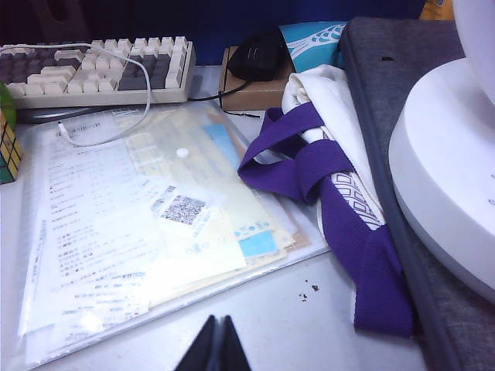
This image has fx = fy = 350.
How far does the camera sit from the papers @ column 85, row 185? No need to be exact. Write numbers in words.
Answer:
thirty-two centimetres
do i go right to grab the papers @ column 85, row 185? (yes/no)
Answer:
no
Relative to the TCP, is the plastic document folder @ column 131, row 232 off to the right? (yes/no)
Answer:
no
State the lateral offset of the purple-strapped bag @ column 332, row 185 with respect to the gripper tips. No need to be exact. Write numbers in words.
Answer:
right by seven centimetres
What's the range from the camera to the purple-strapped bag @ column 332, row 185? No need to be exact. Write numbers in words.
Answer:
twenty-six centimetres
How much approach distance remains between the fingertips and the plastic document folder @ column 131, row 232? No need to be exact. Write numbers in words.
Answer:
fifteen centimetres
